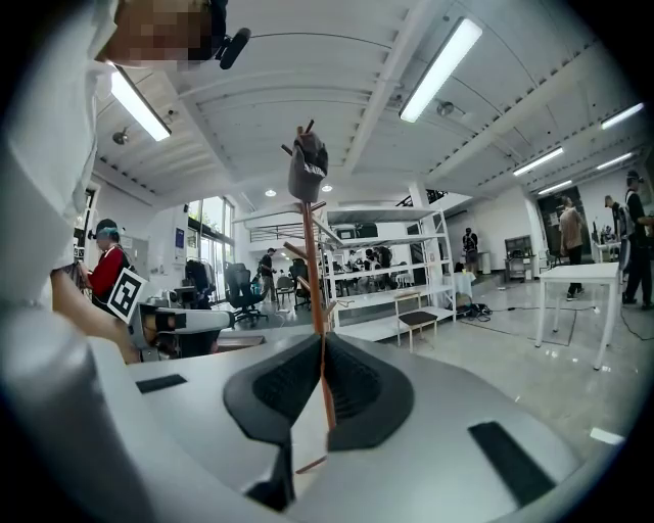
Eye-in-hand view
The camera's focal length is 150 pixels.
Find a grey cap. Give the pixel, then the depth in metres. (309, 164), 0.47 metres
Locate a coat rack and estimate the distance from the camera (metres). (313, 276), 0.50 metres
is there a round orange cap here No
